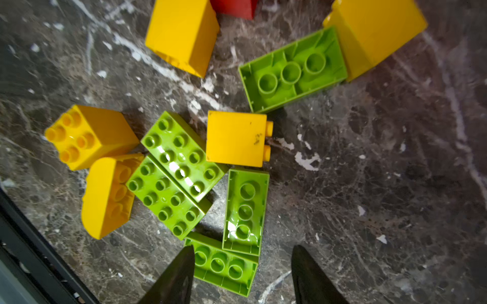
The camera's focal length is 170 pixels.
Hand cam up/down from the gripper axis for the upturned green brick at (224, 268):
down
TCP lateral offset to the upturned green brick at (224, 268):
left: 1.6 centimetres
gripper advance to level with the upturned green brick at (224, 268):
2.8 centimetres
